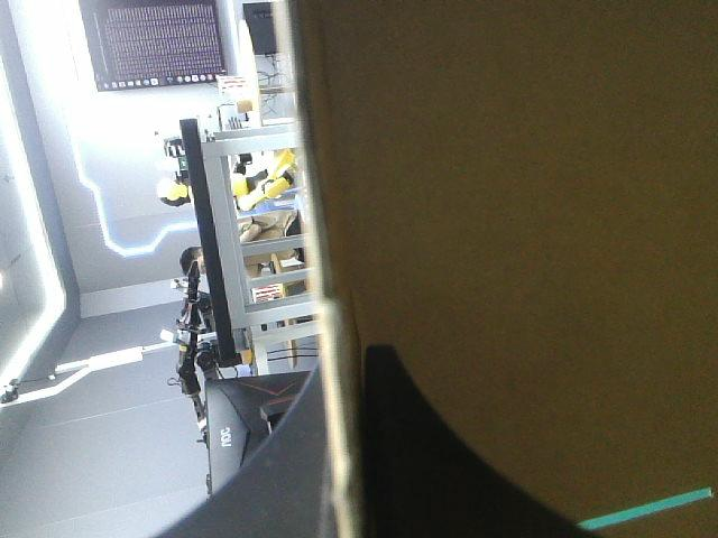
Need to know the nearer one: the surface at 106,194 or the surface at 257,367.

the surface at 257,367

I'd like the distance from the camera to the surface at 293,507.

0.06 m

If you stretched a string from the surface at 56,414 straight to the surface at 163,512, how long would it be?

1.18 m

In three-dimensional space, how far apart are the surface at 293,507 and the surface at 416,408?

0.03 m

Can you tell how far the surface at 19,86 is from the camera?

4.41 m

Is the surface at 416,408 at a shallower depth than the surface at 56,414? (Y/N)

Y

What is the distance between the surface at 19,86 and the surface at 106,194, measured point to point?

1.03 m

